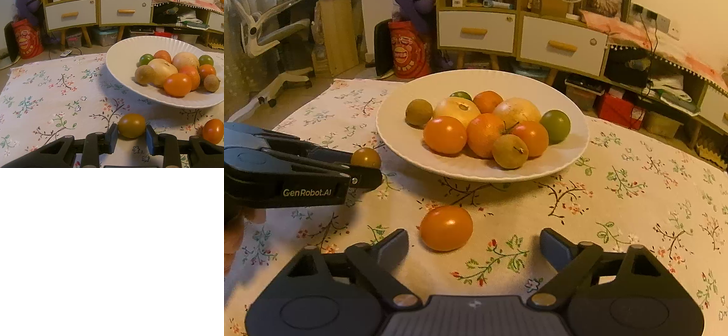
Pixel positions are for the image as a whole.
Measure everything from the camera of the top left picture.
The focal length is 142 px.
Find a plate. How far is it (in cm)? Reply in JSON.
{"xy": [116, 57], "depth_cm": 22.6}
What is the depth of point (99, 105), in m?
0.192
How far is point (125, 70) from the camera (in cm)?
21.3
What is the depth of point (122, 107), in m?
0.193
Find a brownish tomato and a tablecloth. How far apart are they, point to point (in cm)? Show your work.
Brownish tomato: at (132, 125), depth ≈ 14.5 cm
Tablecloth: at (40, 88), depth ≈ 20.9 cm
Difference in the image plane ≈ 16.4 cm
Depth difference = 20.9 − 14.5 = 6.4 cm
Total distance = √(difference in the image plane² + depth difference²) = √(16.4² + 6.4²) = 17.6 cm
